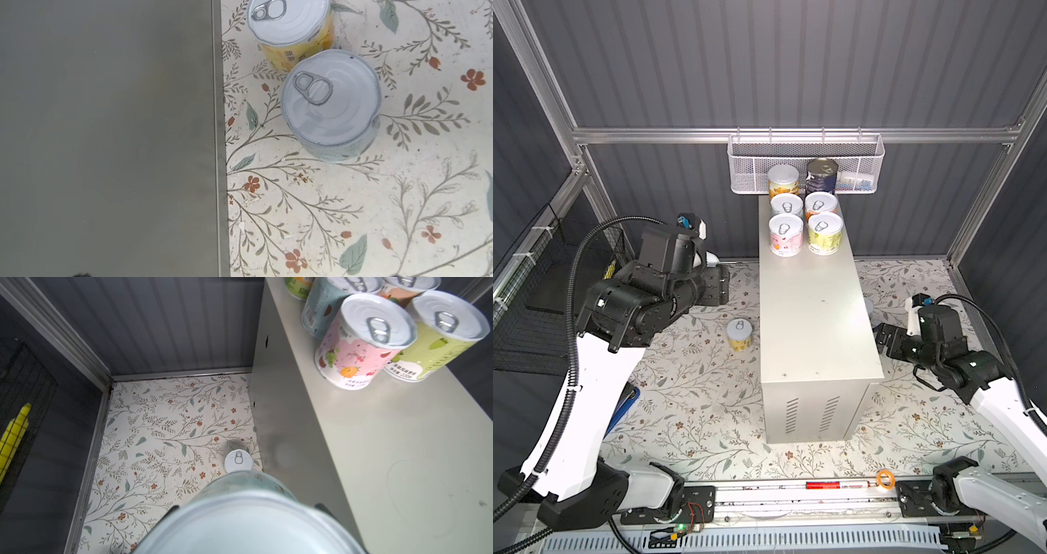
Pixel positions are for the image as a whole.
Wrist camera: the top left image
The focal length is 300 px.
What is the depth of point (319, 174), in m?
0.277
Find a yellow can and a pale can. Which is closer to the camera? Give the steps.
Yellow can: at (291, 9), depth: about 26.5 cm
Pale can: at (332, 102), depth: about 22.9 cm
Depths: 22.9 < 26.5
Closer to the camera: pale can
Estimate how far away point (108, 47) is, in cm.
18.4
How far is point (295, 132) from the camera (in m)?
0.235
